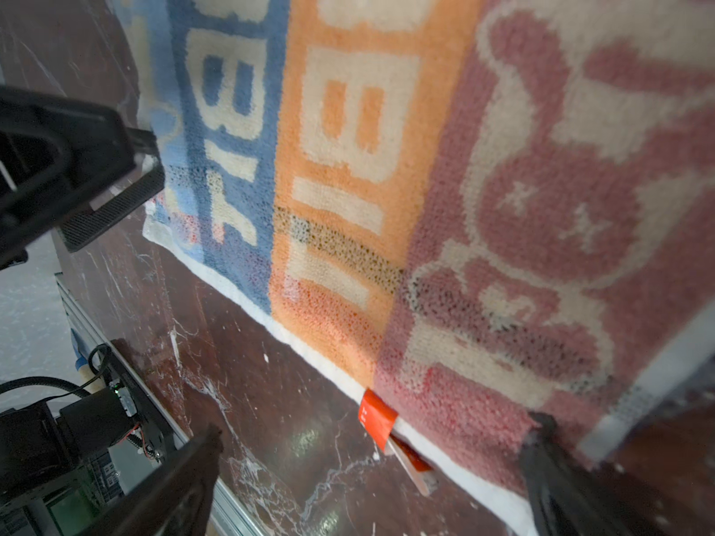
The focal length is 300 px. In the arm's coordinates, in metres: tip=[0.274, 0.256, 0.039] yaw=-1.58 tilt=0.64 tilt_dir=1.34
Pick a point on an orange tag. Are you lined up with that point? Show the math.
Orange tag: at (379, 416)
Going straight down, the gripper lands at: (401, 395)
Offset right in the image ~ -0.009 m
Offset up in the image ~ -0.013 m
Image right, in the arm's axes = (cos(yaw), sin(yaw)) = (cos(-1.58), sin(-1.58)) = (-0.009, -1.000)
Image up, in the arm's axes = (-sin(yaw), cos(yaw)) = (1.000, -0.009)
Move = offset right * image right + offset up * image up = -0.009 * (-0.009, -1.000) + (-0.013) * (1.000, -0.009) = (-0.013, 0.009) m
Goal = tip + move = (0.274, 0.256) + (-0.013, 0.009) = (0.261, 0.265) m
Distance to move = sqrt((-0.013)**2 + 0.009**2) = 0.016 m
Lined up (within 0.02 m)? 0.016 < 0.02, so yes
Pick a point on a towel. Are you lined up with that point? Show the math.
Towel: at (492, 196)
Going straight down, the gripper lands at: (401, 395)
Offset right in the image ~ 0.022 m
Offset up in the image ~ 0.069 m
Image right, in the arm's axes = (cos(yaw), sin(yaw)) = (cos(-1.58), sin(-1.58)) = (-0.009, -1.000)
Image up, in the arm's axes = (-sin(yaw), cos(yaw)) = (1.000, -0.009)
Move = offset right * image right + offset up * image up = 0.022 * (-0.009, -1.000) + 0.069 * (1.000, -0.009) = (0.069, -0.023) m
Goal = tip + move = (0.274, 0.256) + (0.069, -0.023) = (0.343, 0.233) m
Distance to move = sqrt(0.069**2 + (-0.023)**2) = 0.073 m
Lined up (within 0.02 m)? 0.073 >= 0.02, so no
